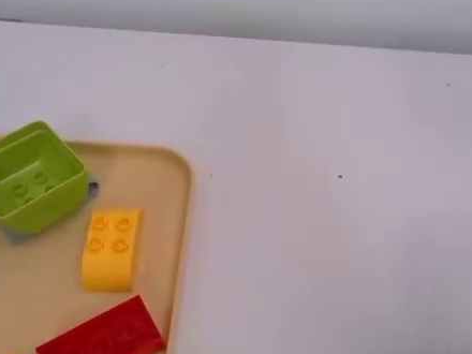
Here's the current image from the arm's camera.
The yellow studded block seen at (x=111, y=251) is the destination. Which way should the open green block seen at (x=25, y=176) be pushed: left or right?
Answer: right
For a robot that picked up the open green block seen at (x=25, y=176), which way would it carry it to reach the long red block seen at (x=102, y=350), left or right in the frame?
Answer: right
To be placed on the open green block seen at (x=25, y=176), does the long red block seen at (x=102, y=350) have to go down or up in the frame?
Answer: up
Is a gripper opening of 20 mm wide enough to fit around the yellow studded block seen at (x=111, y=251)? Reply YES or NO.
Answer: NO
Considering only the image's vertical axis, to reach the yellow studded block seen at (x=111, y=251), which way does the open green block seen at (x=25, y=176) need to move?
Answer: down
